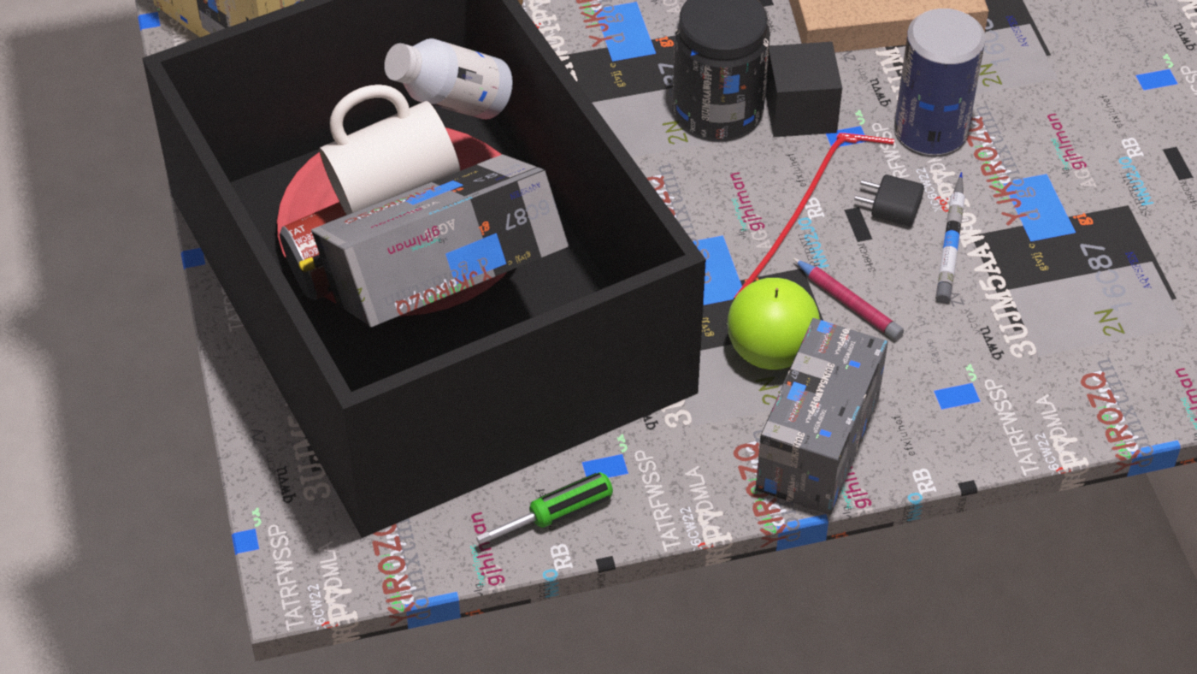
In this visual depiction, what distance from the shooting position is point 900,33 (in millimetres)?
2135

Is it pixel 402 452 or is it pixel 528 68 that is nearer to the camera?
pixel 402 452

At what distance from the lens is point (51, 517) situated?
274.7cm

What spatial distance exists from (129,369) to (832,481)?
4.357ft

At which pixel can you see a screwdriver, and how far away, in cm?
(559, 505), 180.8 cm

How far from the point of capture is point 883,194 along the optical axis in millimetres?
2006

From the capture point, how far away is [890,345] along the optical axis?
1.93 m

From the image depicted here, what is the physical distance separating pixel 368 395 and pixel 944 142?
2.058ft

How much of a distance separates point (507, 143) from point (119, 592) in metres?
0.90

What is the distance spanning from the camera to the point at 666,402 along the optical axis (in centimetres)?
188.8

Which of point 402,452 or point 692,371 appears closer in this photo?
point 402,452

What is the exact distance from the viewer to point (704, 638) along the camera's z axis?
2648 mm

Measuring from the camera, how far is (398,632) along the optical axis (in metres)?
2.65

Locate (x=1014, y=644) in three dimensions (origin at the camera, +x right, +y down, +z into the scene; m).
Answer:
(0.471, 0.348, 2.644)

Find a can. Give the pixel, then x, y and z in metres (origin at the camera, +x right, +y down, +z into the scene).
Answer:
(939,80), at (0.290, -0.218, 1.986)

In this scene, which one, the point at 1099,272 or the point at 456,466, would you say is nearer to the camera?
the point at 456,466

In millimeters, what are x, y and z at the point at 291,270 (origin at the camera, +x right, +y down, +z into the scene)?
(-260, -56, 1977)

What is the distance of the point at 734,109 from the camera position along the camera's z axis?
2.04 metres

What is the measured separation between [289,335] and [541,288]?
0.28 metres
